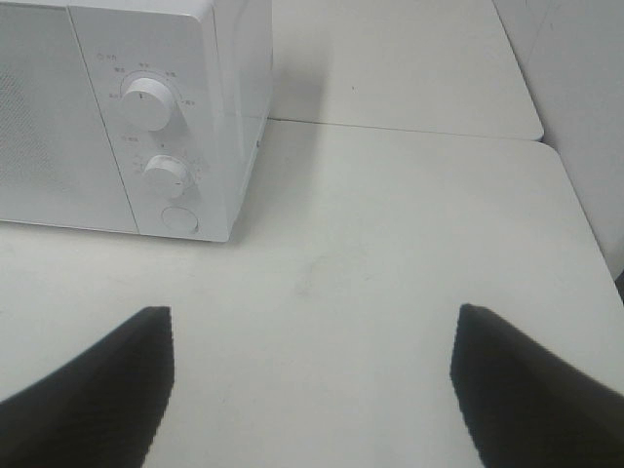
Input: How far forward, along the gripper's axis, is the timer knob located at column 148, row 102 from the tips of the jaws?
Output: 26.7 cm
